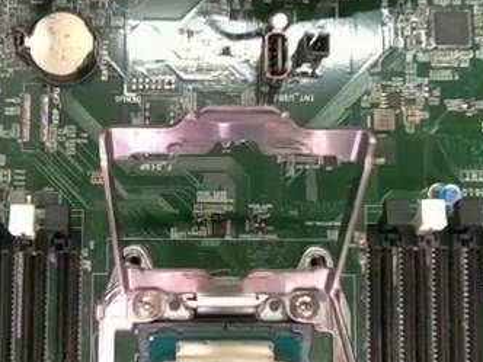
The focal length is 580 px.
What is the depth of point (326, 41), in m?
0.175
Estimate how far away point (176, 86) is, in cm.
18.1
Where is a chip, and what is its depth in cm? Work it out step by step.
Location: (451, 23)
Endpoints: (434, 28), (470, 28)
Apparent span = 470 - 434 = 36 px
Actual span: about 1.2 cm
Depth = focal length * actual span / apparent span = 580 * 1.2 / 36 = 19.3 cm
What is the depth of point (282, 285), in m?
0.172
